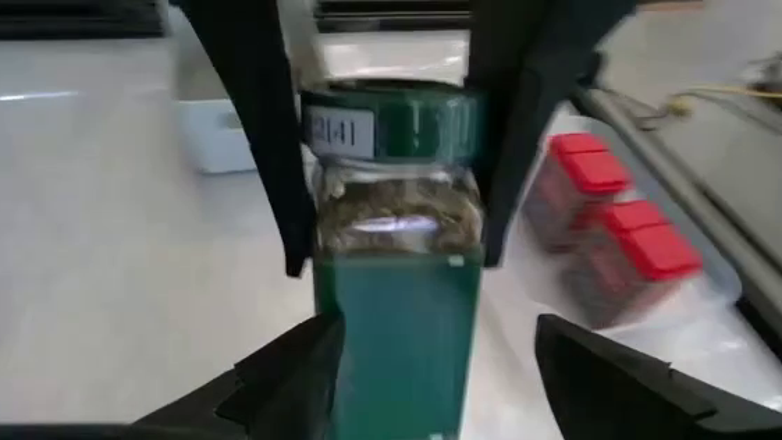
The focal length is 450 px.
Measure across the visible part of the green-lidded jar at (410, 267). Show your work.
Actual span ~ 4.2 cm
Endpoints: (314, 273), (482, 263)
Span in the image = sqrt((482 - 314)**2 + (273 - 263)**2) = 168 px
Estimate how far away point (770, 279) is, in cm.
40.6
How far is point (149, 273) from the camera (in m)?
0.35
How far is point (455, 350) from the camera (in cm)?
12.3
